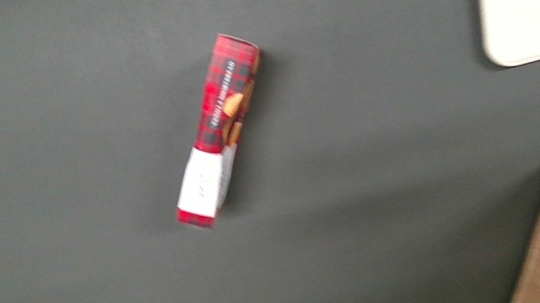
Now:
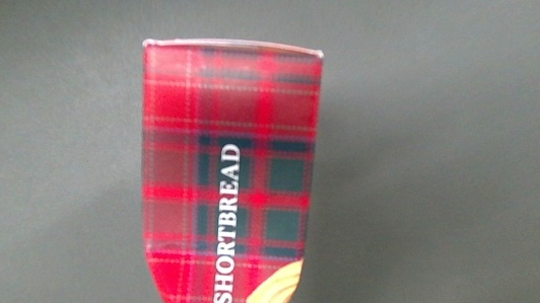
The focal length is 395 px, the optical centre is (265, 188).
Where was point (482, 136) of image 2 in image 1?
[382, 56]
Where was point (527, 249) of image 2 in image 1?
[401, 139]
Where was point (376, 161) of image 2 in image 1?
[310, 62]
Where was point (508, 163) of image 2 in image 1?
[396, 78]
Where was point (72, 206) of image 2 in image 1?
[110, 59]
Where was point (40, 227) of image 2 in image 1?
[87, 70]
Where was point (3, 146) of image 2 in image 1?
[71, 10]
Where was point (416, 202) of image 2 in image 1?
[333, 94]
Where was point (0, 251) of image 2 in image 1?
[60, 82]
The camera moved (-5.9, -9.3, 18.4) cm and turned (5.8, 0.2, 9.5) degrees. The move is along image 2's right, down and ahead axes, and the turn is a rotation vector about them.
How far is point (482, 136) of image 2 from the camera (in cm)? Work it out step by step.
Match in image 1: (382, 56)
Lens distortion: small
With the camera's turn undone = (382, 56) rotated by (-5.8, -0.2, -9.5) degrees = (358, 82)
Shift in x = 358 - 482 = -124 px
Pixels from centre = 358 - 265 = 93 px
Depth = (focal length * move right - pixels from centre * move ahead) / shift = (395 * (-5.9) - 93 * 18.4) / (-124) = (-2330.5 - 1711.2) / (-124) = -4041.7 / (-124) = 32.6 cm
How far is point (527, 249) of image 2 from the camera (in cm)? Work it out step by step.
Match in image 1: (401, 139)
Lens distortion: small
With the camera's turn undone = (401, 139) rotated by (-5.8, -0.2, -9.5) degrees = (392, 158)
Shift in x = 392 - 527 = -135 px
Pixels from centre = 392 - 265 = 127 px
Depth = (focal length * move right - pixels from centre * move ahead) / shift = (395 * (-5.9) - 127 * 18.4) / (-135) = (-2330.5 - 2336.8) / (-135) = -4667.3 / (-135) = 34.6 cm
